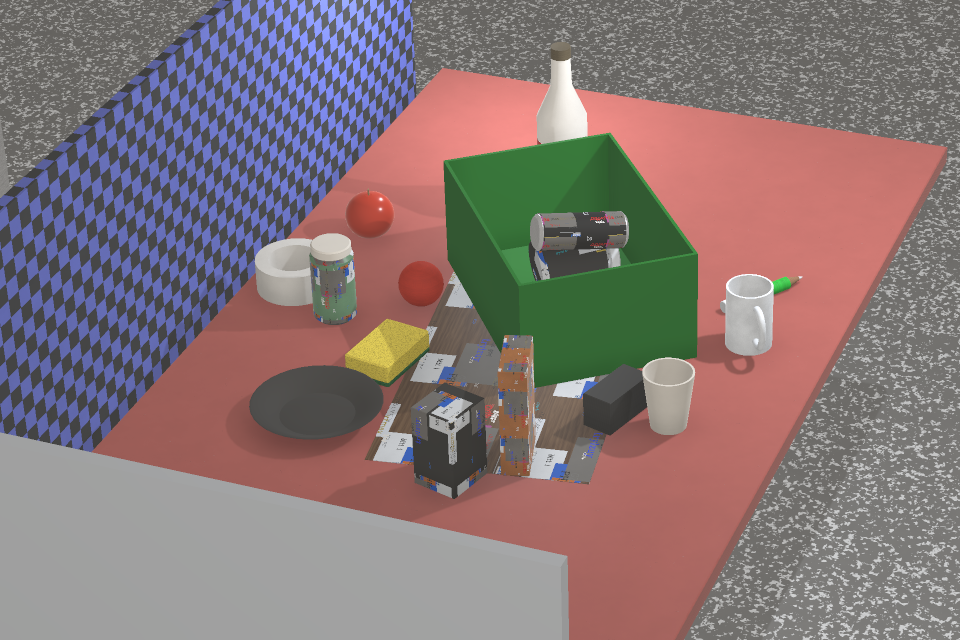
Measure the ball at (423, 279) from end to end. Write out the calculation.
Actual span ≈ 6.5 cm
Edge pixels: (404, 299), (436, 267)
Span in pixels = √((436 − 404)² + (299 − 267)²) = 45 px
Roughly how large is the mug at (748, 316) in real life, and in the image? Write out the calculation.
Actual span ≈ 11.6 cm
Edge pixels: (748, 355), (750, 274)
Span in pixels = √((750 − 748)² + (355 − 274)²) = 81 px
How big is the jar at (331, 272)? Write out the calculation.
Actual span ≈ 13.3 cm
Edge pixels: (329, 233), (335, 324)
Span in pixels = √((335 − 329)² + (324 − 233)²) = 91 px
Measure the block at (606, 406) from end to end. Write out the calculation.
Actual span ≈ 10.0 cm
Edge pixels: (584, 424), (642, 380)
Span in pixels = √((642 − 584)² + (424 − 380)²) = 73 px
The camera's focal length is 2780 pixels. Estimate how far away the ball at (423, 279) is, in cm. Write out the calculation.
Distance from the camera = focal length × actual span / span in pixels = 2780 × 6.5 / 45 = 401.6 cm
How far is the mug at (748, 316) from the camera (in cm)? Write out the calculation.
Distance from the camera = focal length × actual span / span in pixels = 2780 × 11.6 / 81 = 398.1 cm
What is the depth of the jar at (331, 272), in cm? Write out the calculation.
Distance from the camera = focal length × actual span / span in pixels = 2780 × 13.3 / 91 = 406.3 cm
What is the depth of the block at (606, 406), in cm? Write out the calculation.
Distance from the camera = focal length × actual span / span in pixels = 2780 × 10.0 / 73 = 380.8 cm
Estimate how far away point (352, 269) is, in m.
4.017
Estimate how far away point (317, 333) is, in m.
4.032
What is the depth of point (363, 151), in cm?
463.7
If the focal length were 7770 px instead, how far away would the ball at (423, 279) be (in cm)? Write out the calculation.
Distance from the camera = focal length × actual span / span in pixels = 7770 × 6.5 / 45 = 1122.3 cm
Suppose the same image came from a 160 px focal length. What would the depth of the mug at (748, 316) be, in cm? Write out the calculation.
Distance from the camera = focal length × actual span / span in pixels = 160 × 11.6 / 81 = 22.9 cm
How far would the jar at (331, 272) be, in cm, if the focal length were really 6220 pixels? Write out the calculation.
Distance from the camera = focal length × actual span / span in pixels = 6220 × 13.3 / 91 = 909.1 cm
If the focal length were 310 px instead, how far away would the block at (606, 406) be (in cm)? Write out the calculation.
Distance from the camera = focal length × actual span / span in pixels = 310 × 10.0 / 73 = 42.5 cm
